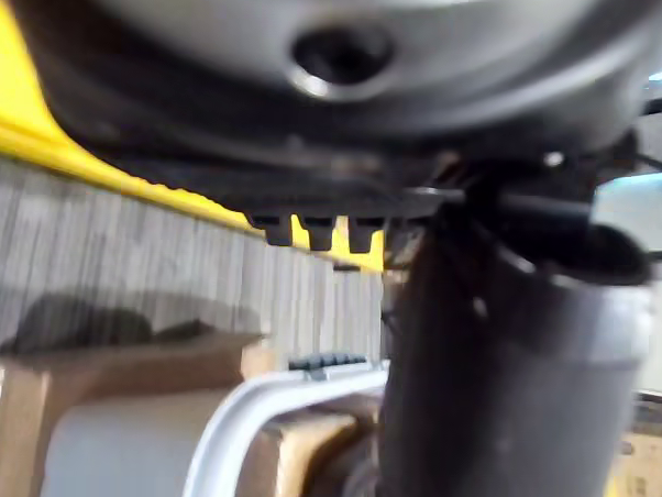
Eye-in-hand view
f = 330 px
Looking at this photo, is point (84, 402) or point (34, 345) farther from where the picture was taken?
I think point (34, 345).
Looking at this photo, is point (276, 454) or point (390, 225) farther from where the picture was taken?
I think point (276, 454).
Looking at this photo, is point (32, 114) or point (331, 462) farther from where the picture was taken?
I think point (32, 114).
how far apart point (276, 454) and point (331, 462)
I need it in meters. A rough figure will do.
Roughly 0.06 m.
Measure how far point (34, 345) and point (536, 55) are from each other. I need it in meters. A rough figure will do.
I'd say 0.76 m.
